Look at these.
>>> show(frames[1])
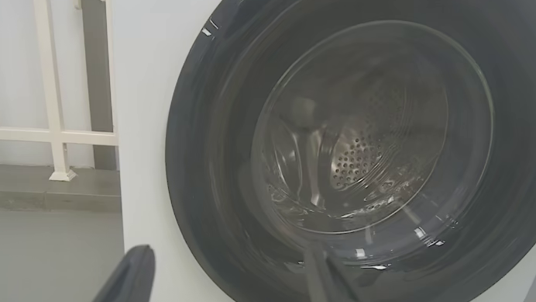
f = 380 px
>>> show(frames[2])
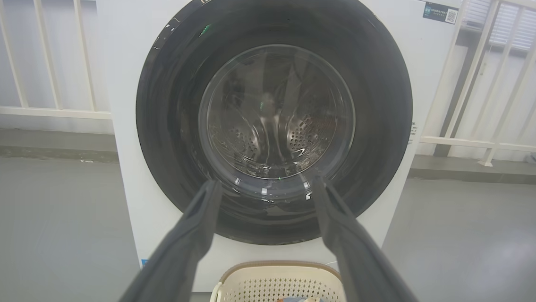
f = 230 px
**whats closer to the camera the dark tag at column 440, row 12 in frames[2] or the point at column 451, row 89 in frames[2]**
the dark tag at column 440, row 12 in frames[2]

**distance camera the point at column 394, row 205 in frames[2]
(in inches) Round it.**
approximately 21 inches

